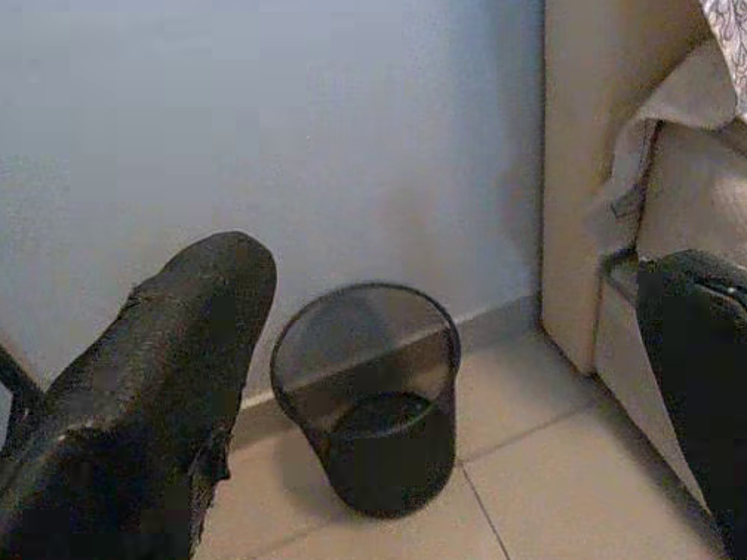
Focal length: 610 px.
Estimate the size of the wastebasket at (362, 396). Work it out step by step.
Physical size ~ 31.7 cm
Edges: (357, 511), (368, 284)
Apparent size = sqrt((368 - 357)**2 + (511 - 284)**2) = 227 px
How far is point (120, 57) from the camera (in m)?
0.619
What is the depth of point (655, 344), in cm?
9.5
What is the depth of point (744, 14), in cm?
49.0
